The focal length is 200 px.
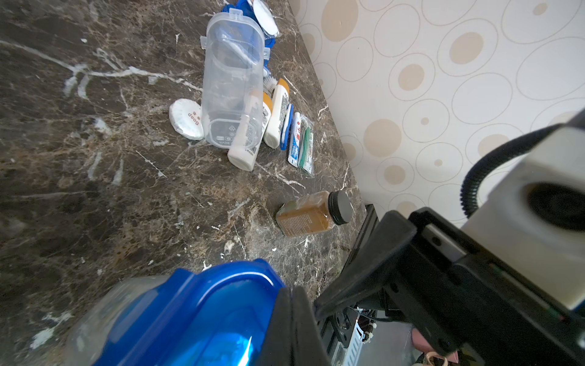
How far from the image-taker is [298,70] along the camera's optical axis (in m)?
0.501

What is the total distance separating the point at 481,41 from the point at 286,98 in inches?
18.17

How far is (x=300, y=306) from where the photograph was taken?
0.079 metres

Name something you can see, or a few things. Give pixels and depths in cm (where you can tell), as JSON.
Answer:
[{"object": "round soap packet", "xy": [186, 119], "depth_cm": 23.2}, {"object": "wrapped green toothbrush", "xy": [306, 142], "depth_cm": 41.2}, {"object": "small brown jar", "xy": [310, 213], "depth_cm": 28.1}, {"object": "empty clear jar", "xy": [233, 85]}]

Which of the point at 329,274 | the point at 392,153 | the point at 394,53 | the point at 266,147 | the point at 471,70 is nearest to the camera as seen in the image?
the point at 266,147

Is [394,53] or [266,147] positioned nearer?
[266,147]

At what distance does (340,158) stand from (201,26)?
0.414 m

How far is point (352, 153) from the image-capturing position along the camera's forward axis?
2.187 ft

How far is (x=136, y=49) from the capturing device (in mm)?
219

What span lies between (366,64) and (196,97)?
500mm

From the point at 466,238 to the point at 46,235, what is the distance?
0.279 m

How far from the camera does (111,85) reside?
0.194 metres

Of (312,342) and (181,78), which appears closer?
(312,342)

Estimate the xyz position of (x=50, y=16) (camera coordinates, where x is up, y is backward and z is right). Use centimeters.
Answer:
(13.2, -17.2, -20.2)

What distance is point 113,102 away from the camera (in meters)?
0.192

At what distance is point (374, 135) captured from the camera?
0.618 m

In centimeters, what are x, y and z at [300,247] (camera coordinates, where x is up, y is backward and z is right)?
(-10.3, -34.9, 1.8)

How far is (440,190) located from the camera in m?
0.577
